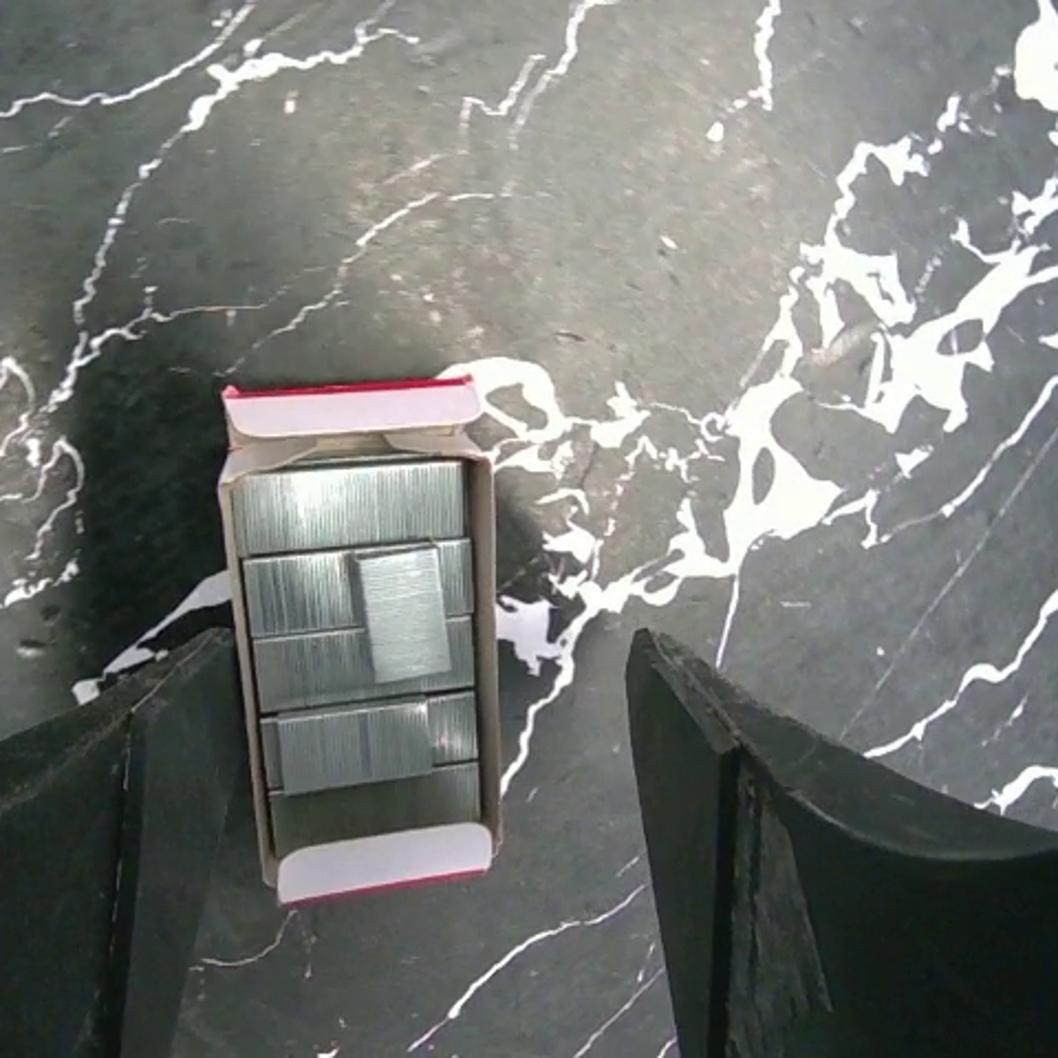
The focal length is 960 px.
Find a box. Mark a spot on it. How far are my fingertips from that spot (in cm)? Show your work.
Where the fingertips would meet: at (431, 652), depth ≈ 14.9 cm
Box: at (366, 673), depth ≈ 14.4 cm
Forward = object depth - fingertip depth = 14.4 - 14.9 = -0.5 cm
Right of the fingertips ≈ -1.0 cm
Down from the fingertips ≈ 0.3 cm
Straight-line distance = √(forward² + right² + down²) = √((-0.5)² + (-1.0)² + 0.3²) = 1.2 cm
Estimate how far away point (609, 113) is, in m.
0.143
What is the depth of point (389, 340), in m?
0.145
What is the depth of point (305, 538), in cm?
13.8
